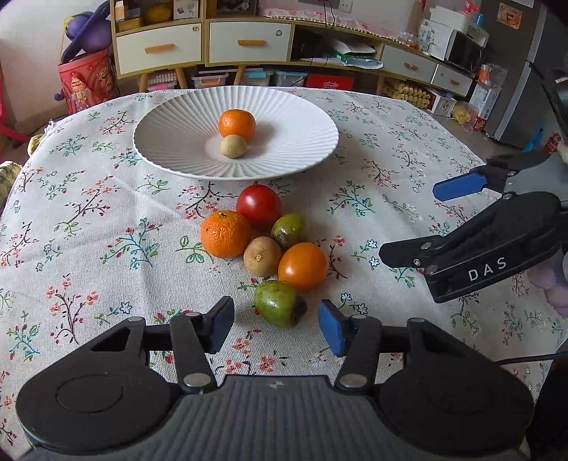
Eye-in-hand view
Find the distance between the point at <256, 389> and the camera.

5.7 centimeters.

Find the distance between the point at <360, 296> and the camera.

18.4 centimeters.

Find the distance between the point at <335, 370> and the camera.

14.8 centimeters.

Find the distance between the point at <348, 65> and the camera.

109.1 centimeters.

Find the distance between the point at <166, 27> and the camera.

71.8 centimeters.

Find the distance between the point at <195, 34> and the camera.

79.0 centimeters.

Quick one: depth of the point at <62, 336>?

13.0 centimeters.

